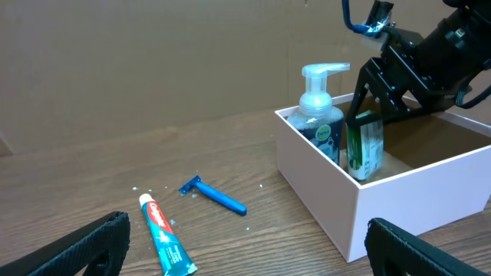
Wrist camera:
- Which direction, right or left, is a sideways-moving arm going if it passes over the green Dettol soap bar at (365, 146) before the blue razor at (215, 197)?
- left
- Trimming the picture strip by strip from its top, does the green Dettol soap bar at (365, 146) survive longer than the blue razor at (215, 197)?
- no
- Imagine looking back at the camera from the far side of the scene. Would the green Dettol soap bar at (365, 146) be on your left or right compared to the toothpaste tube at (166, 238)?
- left
